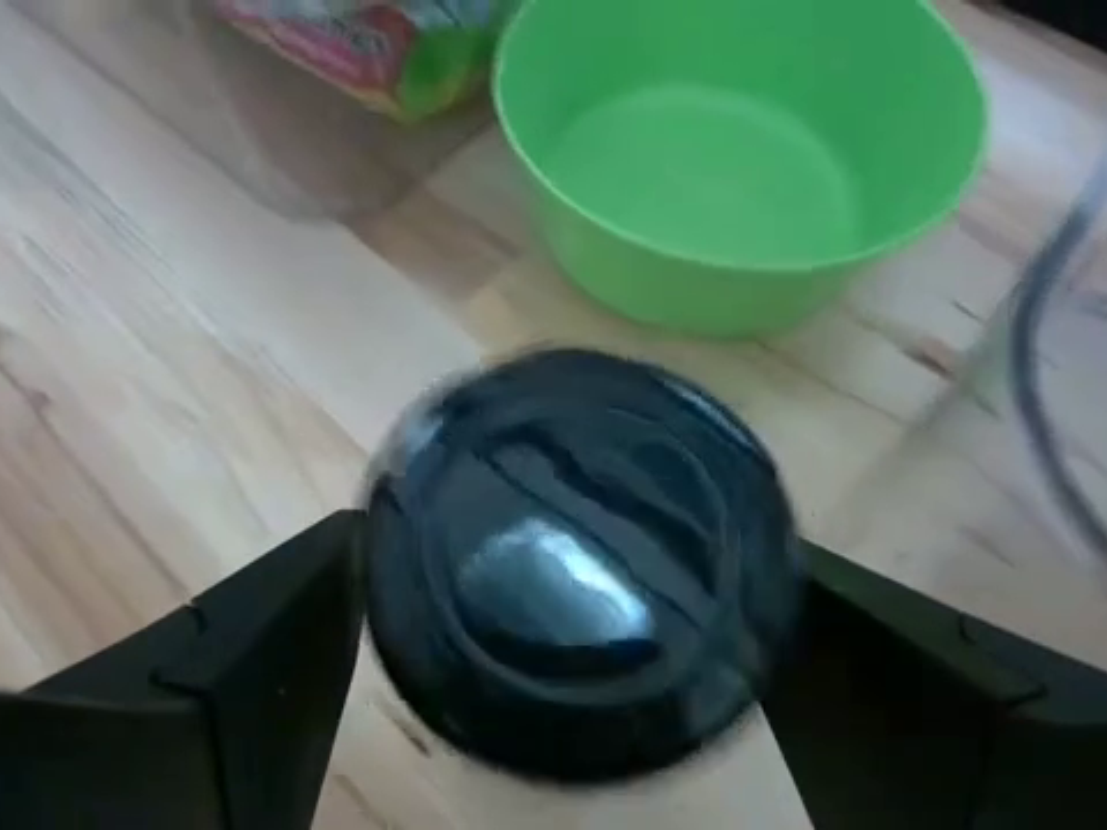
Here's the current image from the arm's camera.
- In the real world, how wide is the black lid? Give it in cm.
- Approximately 4.5 cm.
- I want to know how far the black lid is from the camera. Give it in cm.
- That's 7.6 cm.
